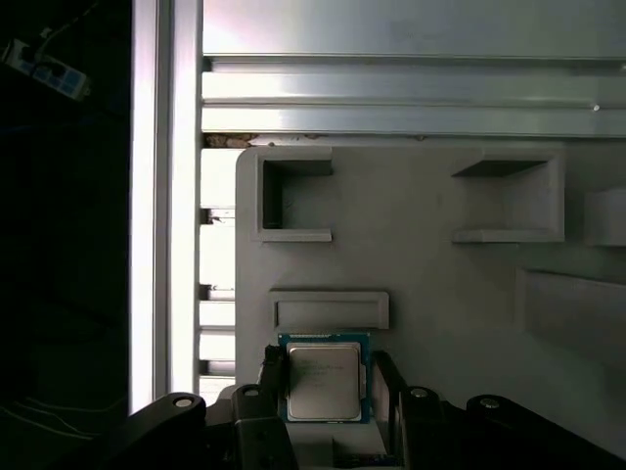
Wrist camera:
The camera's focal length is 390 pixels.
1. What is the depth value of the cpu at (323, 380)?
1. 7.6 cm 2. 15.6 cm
2
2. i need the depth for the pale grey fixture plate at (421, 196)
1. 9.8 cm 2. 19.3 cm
2
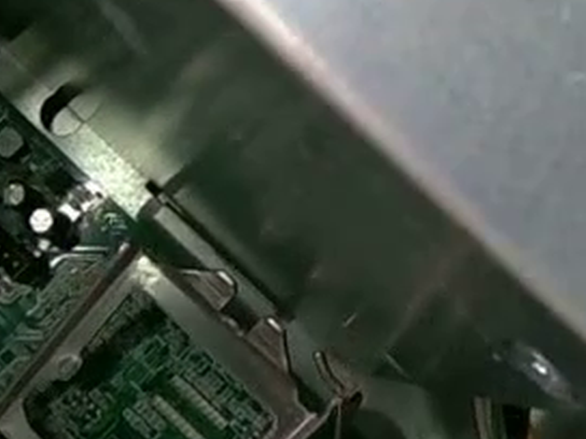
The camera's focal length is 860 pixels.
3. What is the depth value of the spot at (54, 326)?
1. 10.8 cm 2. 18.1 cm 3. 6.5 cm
2
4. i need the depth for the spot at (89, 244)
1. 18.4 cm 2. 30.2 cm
1
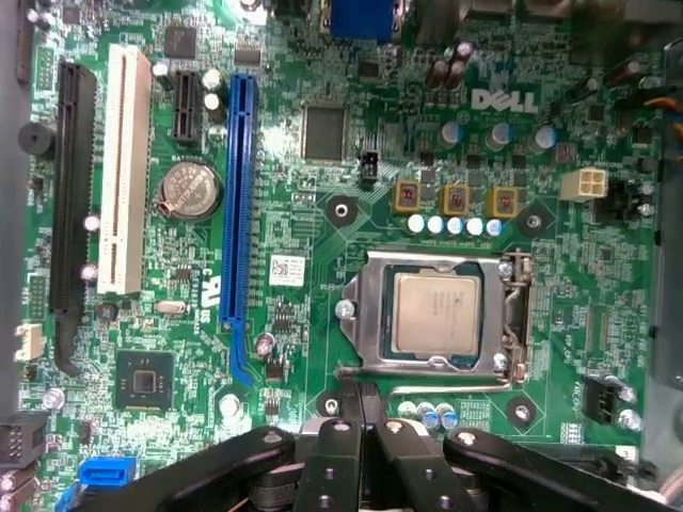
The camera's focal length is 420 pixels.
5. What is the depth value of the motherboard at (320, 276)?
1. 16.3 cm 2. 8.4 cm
1
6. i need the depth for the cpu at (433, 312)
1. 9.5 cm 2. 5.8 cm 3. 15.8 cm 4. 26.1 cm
3
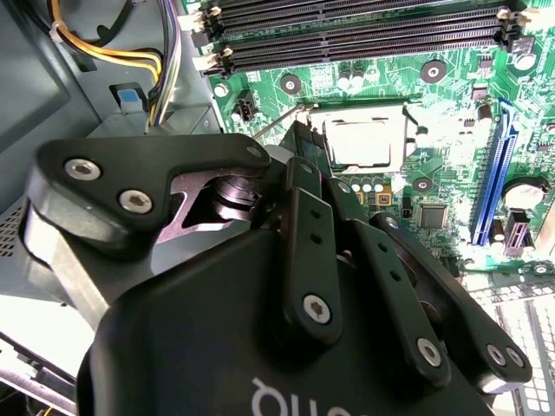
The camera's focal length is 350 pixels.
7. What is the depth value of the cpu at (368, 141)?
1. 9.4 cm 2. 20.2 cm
2
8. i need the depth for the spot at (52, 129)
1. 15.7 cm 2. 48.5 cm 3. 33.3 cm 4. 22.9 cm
4
